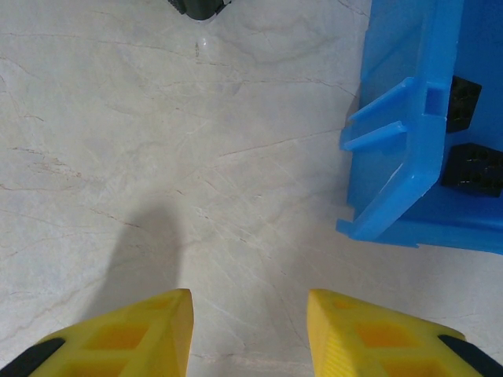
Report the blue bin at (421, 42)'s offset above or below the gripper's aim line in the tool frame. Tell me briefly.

Shift 7.2 centimeters up.

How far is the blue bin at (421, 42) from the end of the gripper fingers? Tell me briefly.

12.6 centimeters away.

